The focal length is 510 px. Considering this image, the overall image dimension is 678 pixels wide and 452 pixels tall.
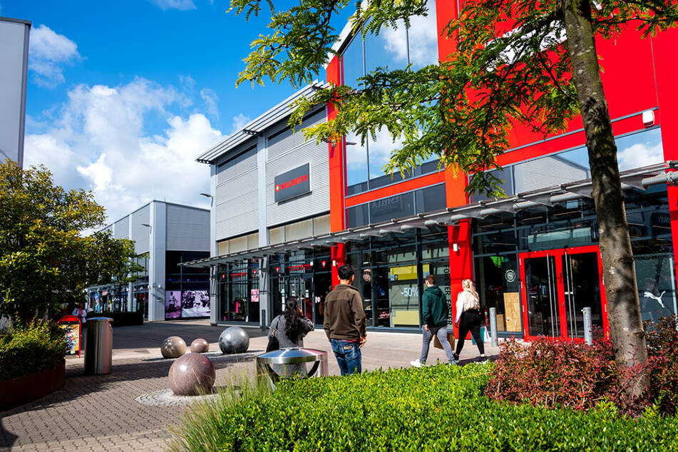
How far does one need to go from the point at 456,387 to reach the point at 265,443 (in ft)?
6.15

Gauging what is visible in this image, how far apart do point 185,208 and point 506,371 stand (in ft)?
153

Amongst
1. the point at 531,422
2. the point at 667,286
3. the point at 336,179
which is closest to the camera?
the point at 531,422

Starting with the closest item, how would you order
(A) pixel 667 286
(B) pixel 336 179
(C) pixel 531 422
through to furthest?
1. (C) pixel 531 422
2. (A) pixel 667 286
3. (B) pixel 336 179

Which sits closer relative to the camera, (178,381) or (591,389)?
(591,389)

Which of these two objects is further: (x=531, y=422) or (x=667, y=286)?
(x=667, y=286)

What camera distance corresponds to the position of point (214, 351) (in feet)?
52.2

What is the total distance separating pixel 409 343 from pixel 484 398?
1176 centimetres

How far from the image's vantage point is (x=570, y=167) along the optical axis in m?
14.1

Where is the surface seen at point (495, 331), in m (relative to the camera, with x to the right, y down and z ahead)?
(4.36, 2.95, 14.12)

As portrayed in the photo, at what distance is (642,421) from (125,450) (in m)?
5.16

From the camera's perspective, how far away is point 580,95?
448 cm

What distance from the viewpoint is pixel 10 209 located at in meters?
10.0

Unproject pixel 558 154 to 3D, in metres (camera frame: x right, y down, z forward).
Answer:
(6.22, -2.03, 14.38)

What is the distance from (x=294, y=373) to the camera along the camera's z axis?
17.9ft

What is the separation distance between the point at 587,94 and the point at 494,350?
956 cm

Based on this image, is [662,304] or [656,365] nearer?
[656,365]

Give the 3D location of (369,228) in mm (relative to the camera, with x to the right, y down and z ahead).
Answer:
(1153, 94, 19094)

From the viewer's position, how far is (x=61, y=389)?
9.84 metres

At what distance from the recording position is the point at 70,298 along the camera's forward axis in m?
11.0

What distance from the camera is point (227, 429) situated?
3662 mm

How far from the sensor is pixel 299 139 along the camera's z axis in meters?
26.1

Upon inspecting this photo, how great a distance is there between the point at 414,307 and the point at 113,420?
42.9 ft
